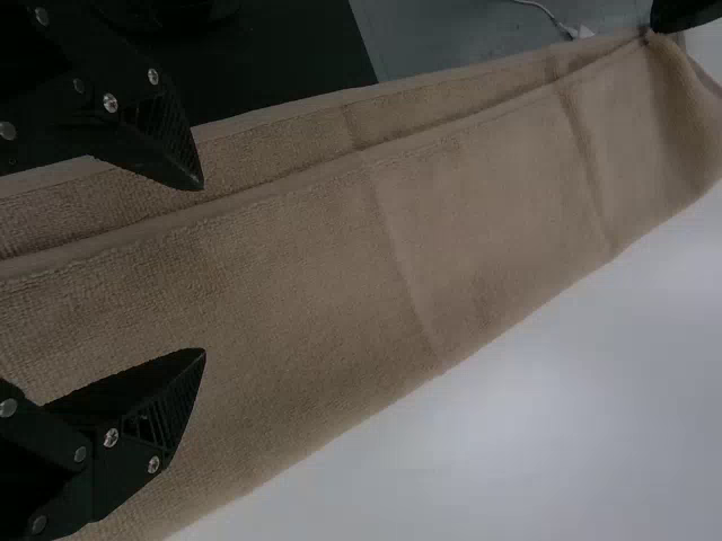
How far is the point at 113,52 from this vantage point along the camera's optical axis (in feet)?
0.385

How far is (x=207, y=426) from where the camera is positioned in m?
0.217

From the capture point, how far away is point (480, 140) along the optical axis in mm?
300

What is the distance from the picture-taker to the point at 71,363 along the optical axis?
7.55 inches

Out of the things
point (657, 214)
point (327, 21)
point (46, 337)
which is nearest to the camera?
point (46, 337)

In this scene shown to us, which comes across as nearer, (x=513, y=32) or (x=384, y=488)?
(x=384, y=488)

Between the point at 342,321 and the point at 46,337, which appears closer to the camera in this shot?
the point at 46,337

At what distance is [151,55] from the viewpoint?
629mm

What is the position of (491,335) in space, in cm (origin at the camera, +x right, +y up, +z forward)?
(8.4, -4.5, 29.7)

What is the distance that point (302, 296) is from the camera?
24.1 centimetres

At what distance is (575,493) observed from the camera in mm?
362

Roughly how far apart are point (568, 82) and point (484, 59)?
1181 mm

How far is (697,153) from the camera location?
16.46 inches

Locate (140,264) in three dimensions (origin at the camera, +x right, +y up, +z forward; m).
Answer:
(-0.106, 0.002, 0.207)

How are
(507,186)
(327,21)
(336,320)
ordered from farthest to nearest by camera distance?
(327,21) → (507,186) → (336,320)

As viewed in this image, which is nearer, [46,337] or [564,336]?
[46,337]

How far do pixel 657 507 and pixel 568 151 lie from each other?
34.7 centimetres

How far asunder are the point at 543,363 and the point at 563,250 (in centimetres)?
8.9

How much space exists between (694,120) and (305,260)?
41.2 centimetres

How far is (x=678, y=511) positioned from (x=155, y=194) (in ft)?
1.760

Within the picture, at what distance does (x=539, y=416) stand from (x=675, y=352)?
0.625ft

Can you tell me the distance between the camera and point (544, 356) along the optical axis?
34.5cm

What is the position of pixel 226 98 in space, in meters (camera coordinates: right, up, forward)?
(-0.214, 0.260, 0.678)
